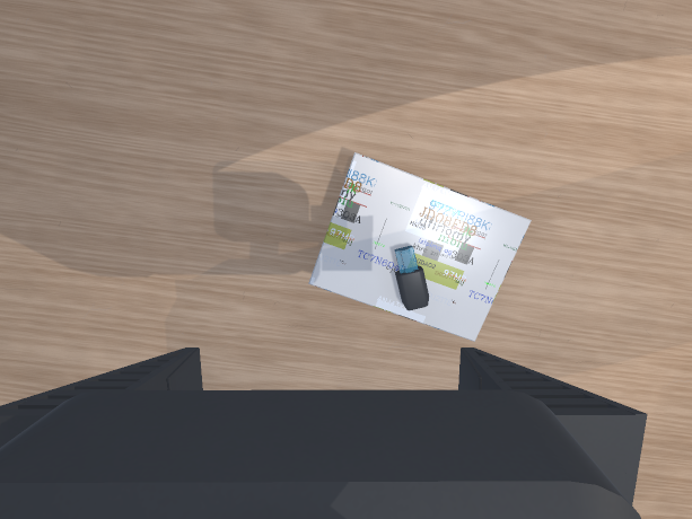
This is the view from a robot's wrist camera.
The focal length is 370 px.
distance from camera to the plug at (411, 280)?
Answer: Roughly 23.3 cm.
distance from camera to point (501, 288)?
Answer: Roughly 27.6 cm.
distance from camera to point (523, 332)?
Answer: Roughly 28.3 cm.
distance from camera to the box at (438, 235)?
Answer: Roughly 23.9 cm.
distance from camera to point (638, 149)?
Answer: Roughly 25.1 cm.
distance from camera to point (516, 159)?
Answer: Roughly 25.6 cm.
